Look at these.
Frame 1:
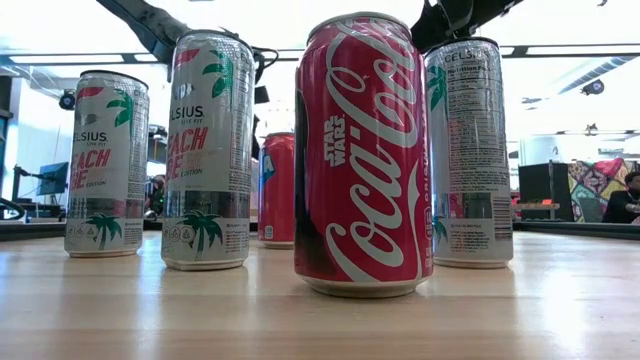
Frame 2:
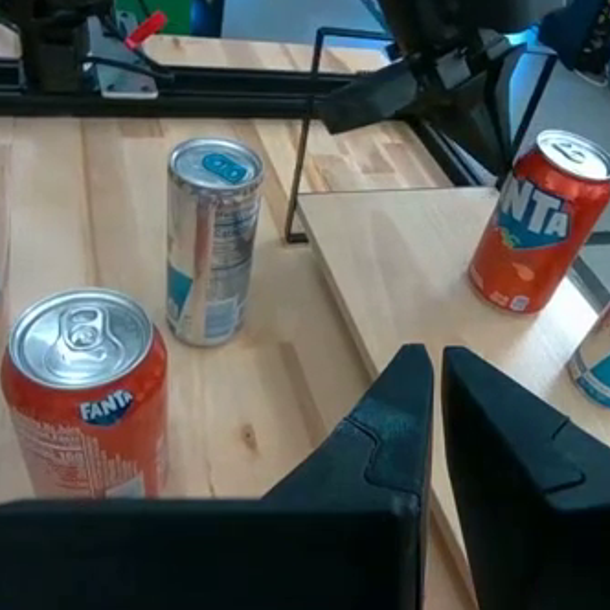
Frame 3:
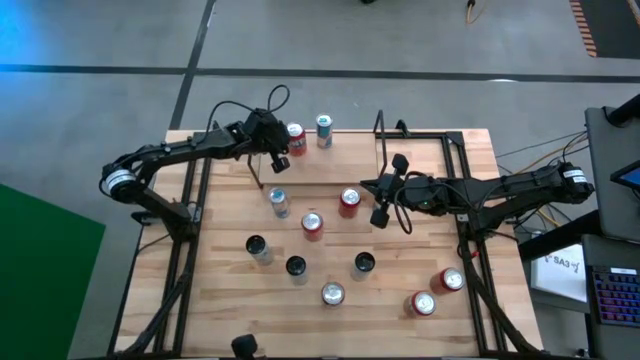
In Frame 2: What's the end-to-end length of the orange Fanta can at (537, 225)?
13.1 cm
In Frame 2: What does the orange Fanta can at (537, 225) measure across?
6.7 cm
